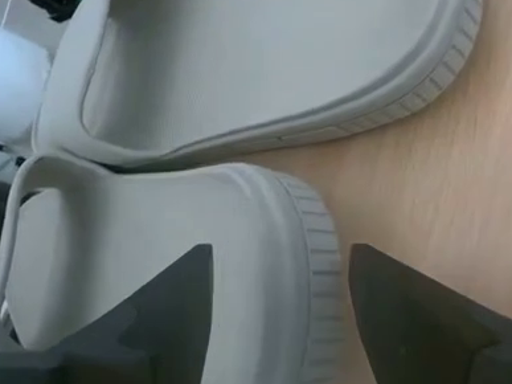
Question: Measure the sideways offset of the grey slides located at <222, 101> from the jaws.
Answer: left: 2.0 centimeters

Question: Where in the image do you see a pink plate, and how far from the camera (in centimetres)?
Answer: can't see any pink plate

